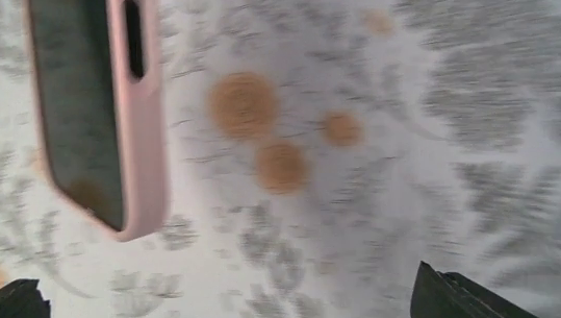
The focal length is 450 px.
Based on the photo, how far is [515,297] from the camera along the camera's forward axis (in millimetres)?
240

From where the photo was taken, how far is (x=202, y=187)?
0.236m

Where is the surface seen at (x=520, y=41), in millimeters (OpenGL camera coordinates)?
(136, 67, -268)

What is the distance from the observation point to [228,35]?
0.253 meters

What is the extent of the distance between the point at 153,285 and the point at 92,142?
5.19 inches

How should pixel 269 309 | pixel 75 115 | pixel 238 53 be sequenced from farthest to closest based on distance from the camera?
1. pixel 238 53
2. pixel 269 309
3. pixel 75 115

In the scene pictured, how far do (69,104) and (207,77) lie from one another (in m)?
0.134

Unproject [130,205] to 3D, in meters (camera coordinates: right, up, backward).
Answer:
(-0.036, -0.011, -0.105)

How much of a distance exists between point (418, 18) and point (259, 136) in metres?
0.116

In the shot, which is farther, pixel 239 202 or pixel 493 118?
pixel 493 118

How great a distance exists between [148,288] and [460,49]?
216mm

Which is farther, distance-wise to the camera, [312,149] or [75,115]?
[312,149]

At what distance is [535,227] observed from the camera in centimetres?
24.7

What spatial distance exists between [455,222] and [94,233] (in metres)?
0.189

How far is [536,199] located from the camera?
250 mm

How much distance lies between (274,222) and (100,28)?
0.513 feet

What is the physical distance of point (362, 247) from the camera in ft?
0.779

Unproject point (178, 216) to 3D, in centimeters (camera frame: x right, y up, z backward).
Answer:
(-5.4, -3.0, -23.2)

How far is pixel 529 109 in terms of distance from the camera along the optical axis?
0.853ft

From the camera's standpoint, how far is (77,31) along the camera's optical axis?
10.7 centimetres

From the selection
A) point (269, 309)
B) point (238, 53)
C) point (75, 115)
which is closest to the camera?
point (75, 115)

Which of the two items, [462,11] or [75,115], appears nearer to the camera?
[75,115]

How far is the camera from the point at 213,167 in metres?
0.238
